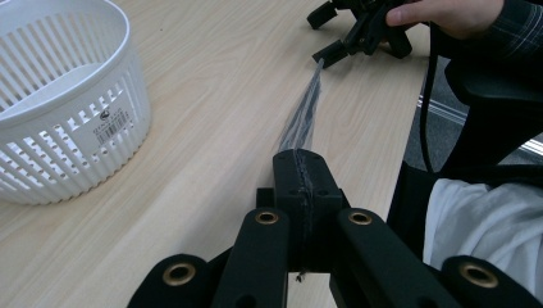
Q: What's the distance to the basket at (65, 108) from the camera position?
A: about 169 mm
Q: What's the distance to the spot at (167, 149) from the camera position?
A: about 269 mm
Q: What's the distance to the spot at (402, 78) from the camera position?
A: about 379 mm
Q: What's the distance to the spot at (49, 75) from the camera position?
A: about 256 mm
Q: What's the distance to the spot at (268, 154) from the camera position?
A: about 280 mm
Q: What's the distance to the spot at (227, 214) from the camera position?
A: about 238 mm
